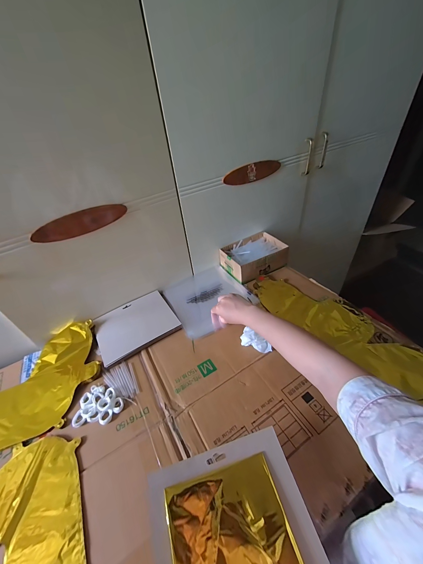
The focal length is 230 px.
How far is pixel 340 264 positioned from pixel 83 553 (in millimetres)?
1397

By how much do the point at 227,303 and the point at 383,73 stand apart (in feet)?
3.620

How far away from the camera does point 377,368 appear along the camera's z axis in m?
0.492

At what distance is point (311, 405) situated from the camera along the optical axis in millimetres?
437

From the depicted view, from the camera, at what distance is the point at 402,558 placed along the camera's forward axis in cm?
22.7

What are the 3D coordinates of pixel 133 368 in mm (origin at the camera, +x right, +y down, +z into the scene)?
(-179, 199, 524)

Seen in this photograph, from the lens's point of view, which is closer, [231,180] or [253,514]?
[253,514]

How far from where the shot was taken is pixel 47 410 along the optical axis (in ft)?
1.526

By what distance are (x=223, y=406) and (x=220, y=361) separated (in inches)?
3.73

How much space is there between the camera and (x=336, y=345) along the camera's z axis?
0.546 metres

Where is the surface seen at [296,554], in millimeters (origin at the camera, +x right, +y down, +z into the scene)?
(101, 324, 271)

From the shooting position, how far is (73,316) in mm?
605

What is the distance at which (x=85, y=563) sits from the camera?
0.311 metres

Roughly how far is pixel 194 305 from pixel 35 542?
1.596 ft

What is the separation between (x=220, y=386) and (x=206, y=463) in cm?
15.8

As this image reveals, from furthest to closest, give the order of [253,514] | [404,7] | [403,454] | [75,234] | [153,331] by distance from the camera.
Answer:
[404,7], [153,331], [75,234], [253,514], [403,454]

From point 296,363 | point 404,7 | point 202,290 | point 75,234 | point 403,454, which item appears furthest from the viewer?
point 404,7

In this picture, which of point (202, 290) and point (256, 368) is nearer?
point (256, 368)

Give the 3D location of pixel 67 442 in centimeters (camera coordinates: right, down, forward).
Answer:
(-26.3, 29.3, 41.7)

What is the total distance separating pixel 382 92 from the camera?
0.911 meters

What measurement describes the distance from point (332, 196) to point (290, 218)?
0.412 metres

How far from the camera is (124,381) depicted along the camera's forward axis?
500 millimetres

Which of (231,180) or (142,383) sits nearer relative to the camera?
(142,383)
